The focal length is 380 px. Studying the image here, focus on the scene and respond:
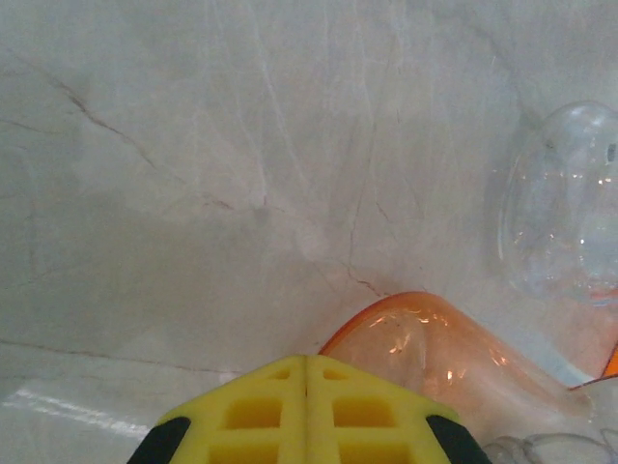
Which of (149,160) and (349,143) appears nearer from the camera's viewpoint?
(149,160)

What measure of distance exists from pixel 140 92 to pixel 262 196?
42 millimetres

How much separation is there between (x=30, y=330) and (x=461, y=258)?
6.89 inches

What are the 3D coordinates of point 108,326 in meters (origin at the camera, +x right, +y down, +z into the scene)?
(-0.049, 0.024, 0.095)

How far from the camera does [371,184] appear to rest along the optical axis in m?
0.14

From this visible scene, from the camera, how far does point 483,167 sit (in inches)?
7.11

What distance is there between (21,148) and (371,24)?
10.4 cm

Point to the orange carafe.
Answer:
(435, 353)

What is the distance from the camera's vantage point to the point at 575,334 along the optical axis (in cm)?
33.8

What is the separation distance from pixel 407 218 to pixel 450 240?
3.6cm

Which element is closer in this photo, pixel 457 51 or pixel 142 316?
pixel 142 316

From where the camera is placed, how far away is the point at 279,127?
0.364ft

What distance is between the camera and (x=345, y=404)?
0.228 ft

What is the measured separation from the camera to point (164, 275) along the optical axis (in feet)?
0.33

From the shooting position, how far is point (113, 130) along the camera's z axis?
0.09m

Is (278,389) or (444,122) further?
(444,122)

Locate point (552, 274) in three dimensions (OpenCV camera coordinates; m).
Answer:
(0.178, 0.029, 0.268)

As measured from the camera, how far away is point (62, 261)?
0.282 feet
